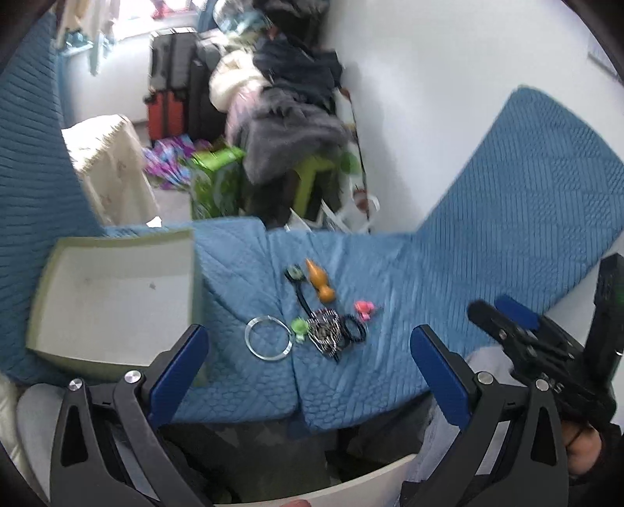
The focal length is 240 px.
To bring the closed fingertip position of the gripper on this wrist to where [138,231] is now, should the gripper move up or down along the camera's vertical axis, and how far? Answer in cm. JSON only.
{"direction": "up", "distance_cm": 8.6}

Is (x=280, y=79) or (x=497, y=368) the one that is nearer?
(x=497, y=368)

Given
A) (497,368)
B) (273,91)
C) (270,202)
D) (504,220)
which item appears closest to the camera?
(497,368)

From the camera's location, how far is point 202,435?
57.9 centimetres

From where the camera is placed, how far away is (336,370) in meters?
0.314

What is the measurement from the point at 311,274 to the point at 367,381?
19.2cm

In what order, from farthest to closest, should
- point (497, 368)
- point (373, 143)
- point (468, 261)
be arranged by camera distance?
1. point (373, 143)
2. point (468, 261)
3. point (497, 368)

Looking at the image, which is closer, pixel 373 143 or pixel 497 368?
pixel 497 368

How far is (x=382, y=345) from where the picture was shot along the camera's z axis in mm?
359

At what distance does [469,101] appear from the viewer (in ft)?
1.322

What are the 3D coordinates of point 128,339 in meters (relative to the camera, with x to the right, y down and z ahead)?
(-0.259, 0.119, 0.258)

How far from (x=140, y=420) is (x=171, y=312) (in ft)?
1.002

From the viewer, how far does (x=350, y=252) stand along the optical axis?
19.00 inches

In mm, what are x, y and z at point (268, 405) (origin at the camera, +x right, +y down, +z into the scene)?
(-51, 189, 261)

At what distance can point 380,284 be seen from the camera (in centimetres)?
44.8

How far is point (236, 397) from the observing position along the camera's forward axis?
259mm

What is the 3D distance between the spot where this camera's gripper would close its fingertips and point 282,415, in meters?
0.214

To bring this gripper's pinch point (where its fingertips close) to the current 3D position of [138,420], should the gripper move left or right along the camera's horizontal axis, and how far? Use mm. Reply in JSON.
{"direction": "left", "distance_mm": 48}

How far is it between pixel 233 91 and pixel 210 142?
1.662 ft

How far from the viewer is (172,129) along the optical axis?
1.185 metres

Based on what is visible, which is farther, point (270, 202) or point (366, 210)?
point (270, 202)

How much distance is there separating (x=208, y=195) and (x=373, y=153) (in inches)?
23.74

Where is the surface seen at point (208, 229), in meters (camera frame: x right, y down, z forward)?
(-0.192, -0.054, 0.427)

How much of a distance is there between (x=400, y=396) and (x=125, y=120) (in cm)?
96.2

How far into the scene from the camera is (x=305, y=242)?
45.6cm

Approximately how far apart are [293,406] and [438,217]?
0.480 metres

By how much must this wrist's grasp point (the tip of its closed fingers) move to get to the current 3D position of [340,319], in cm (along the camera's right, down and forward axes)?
(4.9, 6.0, 22.7)
